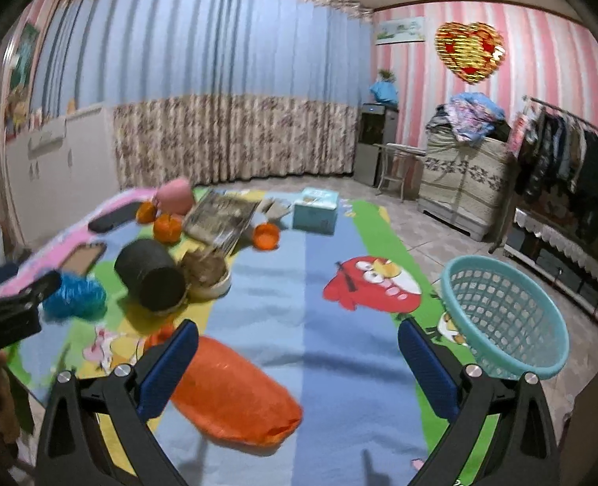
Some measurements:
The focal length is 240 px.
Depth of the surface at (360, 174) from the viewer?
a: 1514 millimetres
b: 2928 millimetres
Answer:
b
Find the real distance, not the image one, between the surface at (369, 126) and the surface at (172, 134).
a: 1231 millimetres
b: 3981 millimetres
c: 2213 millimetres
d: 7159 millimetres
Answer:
c
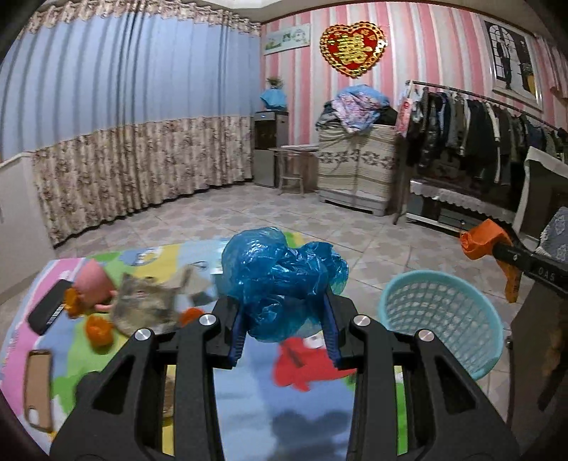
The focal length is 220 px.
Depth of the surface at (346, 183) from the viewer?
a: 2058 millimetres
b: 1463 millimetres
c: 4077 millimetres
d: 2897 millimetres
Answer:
a
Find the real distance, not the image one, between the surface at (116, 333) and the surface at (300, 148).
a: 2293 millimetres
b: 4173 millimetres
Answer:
a
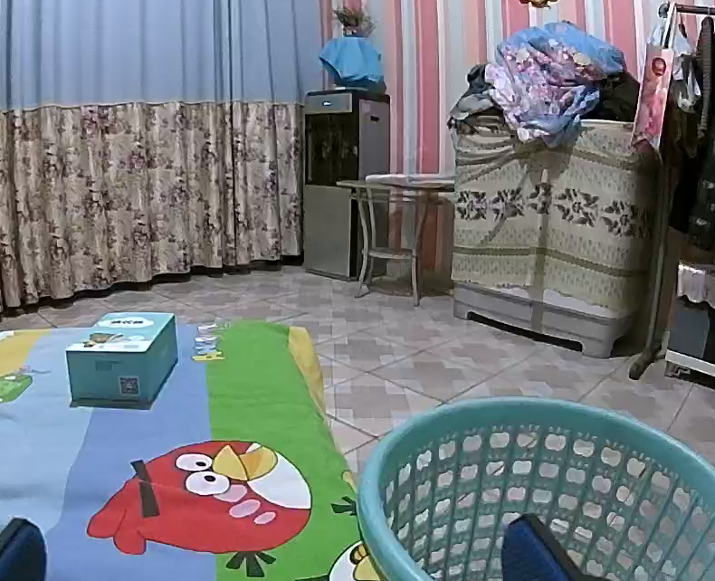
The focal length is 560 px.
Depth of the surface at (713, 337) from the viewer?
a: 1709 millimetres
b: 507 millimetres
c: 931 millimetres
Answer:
a
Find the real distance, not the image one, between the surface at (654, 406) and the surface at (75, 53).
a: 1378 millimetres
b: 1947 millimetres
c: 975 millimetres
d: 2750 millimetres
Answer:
d
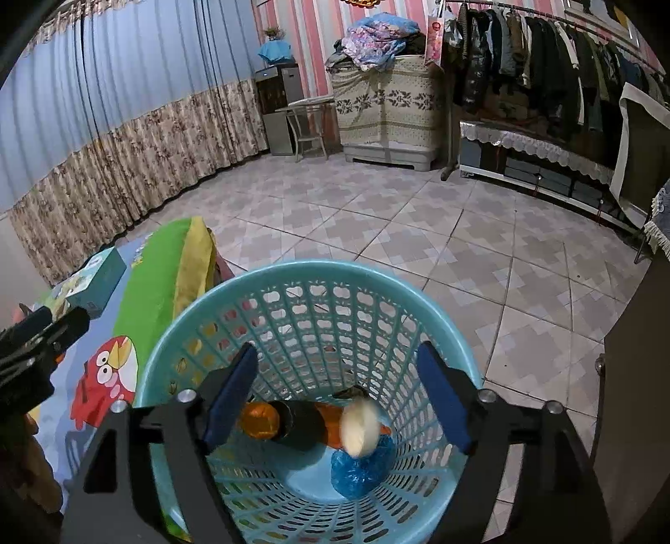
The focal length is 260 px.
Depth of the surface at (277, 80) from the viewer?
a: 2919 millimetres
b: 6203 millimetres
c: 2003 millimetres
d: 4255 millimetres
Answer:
c
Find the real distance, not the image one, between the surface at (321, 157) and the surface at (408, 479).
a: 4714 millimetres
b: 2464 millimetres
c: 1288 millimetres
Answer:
b
